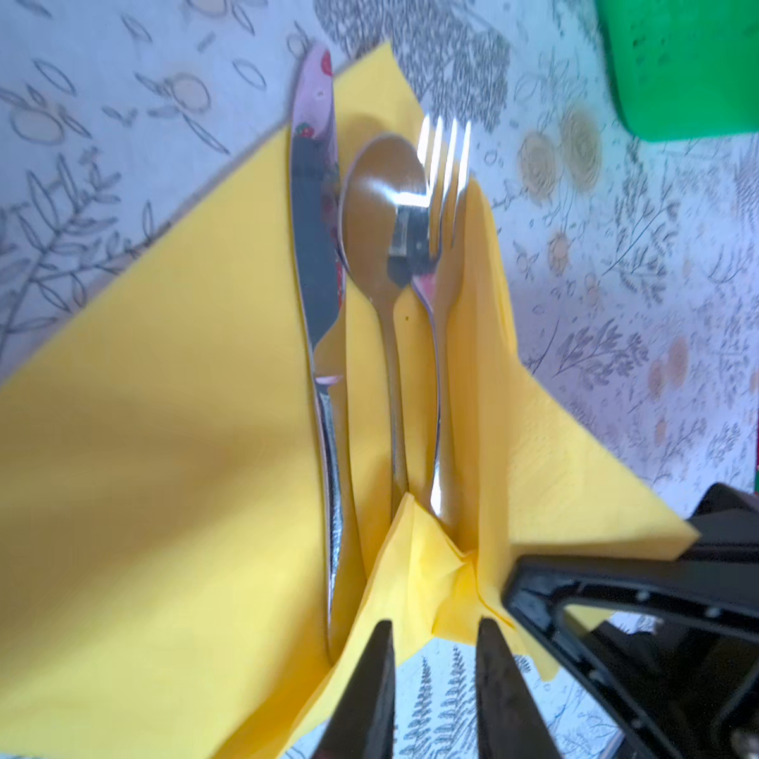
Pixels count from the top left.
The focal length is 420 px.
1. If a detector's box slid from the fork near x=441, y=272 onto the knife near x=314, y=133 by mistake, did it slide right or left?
left
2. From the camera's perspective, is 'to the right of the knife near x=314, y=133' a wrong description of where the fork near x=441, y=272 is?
no
